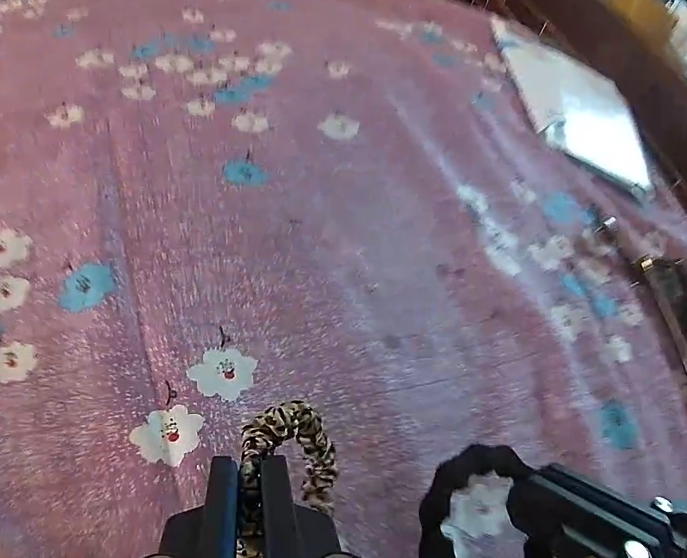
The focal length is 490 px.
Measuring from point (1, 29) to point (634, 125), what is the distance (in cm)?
61.9

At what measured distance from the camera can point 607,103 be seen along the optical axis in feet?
1.506

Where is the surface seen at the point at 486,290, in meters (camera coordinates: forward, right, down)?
(0.251, 0.076, 0.004)

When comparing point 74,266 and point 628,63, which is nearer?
point 74,266

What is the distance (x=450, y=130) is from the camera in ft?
1.090

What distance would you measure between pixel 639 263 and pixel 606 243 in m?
0.031

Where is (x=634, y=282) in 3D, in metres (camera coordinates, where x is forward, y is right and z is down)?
(0.304, 0.208, -0.004)

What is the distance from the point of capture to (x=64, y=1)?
34.0cm

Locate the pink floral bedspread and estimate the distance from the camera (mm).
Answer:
(173, 170), 241 mm

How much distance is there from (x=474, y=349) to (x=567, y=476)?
0.304ft

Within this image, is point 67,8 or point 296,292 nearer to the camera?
point 296,292

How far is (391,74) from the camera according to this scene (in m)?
0.357

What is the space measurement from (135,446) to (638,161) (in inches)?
18.67

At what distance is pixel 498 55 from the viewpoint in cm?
44.9

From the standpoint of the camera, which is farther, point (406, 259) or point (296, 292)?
point (406, 259)

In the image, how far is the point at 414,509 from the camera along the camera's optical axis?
0.174m

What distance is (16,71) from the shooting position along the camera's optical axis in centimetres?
26.7

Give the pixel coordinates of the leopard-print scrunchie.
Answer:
(294,449)

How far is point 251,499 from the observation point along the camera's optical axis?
0.110m
